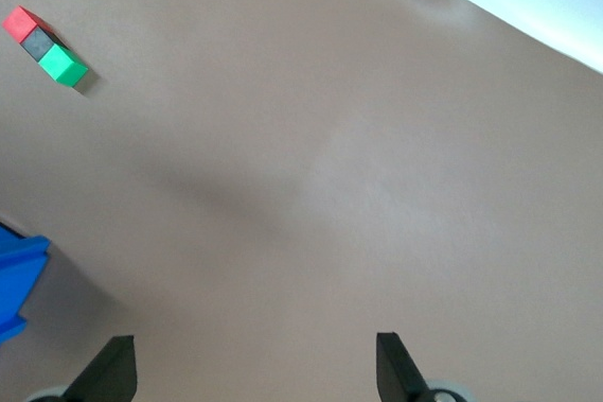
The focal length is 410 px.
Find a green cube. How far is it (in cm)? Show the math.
Location: (63, 65)
Edges: (52, 77), (74, 55)
Size in pixels = sqrt((74 - 52)^2 + (77 - 55)^2) = 31 px
Real size: about 4.0 cm
Depth = focal length * real size / size in pixels = 410 * 4.0 / 31 = 52.9 cm
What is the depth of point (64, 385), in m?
0.57
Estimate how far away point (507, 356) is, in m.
0.52
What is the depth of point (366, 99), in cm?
52.5
